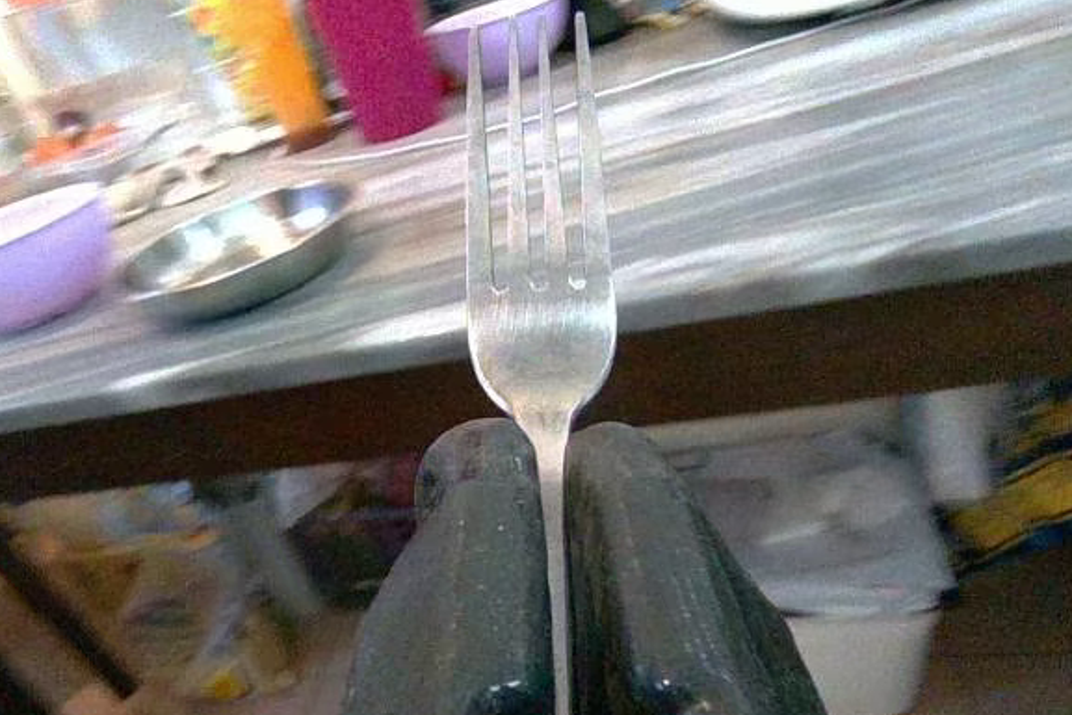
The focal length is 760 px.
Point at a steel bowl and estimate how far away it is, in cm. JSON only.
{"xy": [192, 266], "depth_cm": 50.2}
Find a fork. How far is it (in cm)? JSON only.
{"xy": [539, 312], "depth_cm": 11.8}
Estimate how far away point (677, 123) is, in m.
0.489
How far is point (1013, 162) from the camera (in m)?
0.320
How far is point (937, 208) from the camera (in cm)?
30.6
